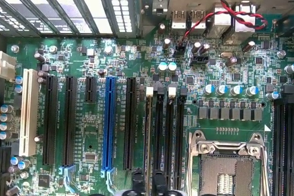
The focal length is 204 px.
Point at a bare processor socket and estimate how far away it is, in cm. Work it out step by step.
Pixel: (225, 178)
Endpoints: (186, 170), (267, 173)
Size in the image = sqrt((267 - 186)**2 + (173 - 170)**2) = 81 px
Real size ~ 7.5 cm
Distance from the camera = focal length * real size / size in the image = 204 * 7.5 / 81 = 18.9 cm
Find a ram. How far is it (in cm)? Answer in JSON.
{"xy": [148, 133], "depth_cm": 20.1}
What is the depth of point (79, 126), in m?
0.208
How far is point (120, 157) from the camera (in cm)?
20.4
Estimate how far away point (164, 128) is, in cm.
20.0
